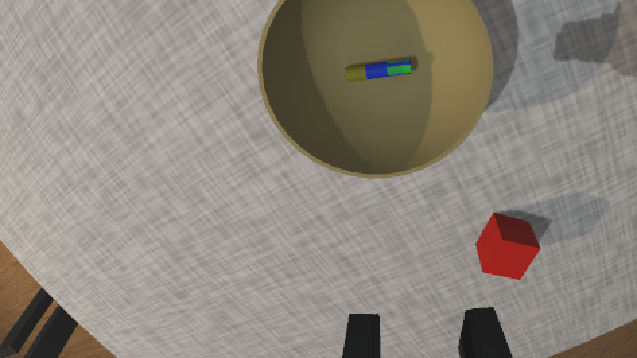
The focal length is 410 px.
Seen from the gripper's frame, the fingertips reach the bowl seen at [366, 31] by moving 1.6 cm to the left, 3.1 cm up and 20.8 cm forward.
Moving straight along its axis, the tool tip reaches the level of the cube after 16.7 cm.
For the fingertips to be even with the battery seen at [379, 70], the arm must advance 19.6 cm.
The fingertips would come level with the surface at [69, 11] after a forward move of 22.1 cm.
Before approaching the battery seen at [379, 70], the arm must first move 0.8 cm to the left and 0.7 cm up.
